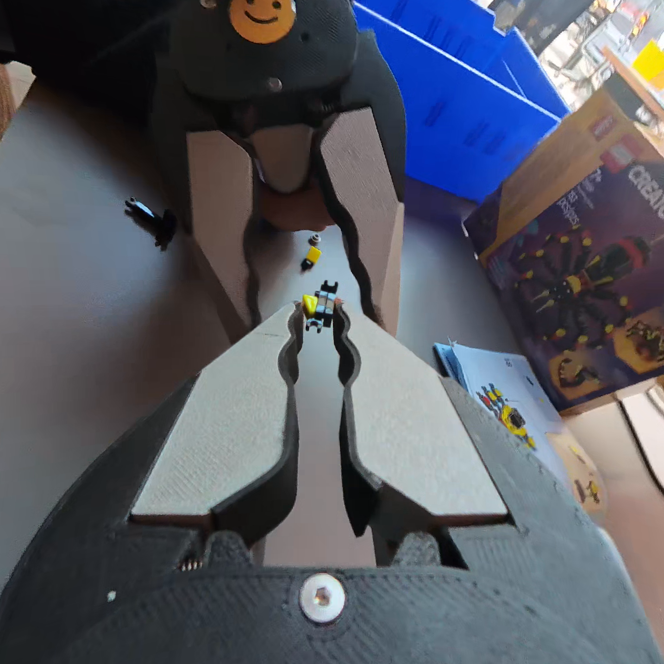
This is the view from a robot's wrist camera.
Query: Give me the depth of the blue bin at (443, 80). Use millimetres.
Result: 299 mm.
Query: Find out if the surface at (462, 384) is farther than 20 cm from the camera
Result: Yes.
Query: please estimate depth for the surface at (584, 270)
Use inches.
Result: 11.0 in.
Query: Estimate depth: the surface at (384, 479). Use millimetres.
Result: 69 mm.
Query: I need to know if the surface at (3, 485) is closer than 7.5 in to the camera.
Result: Yes.
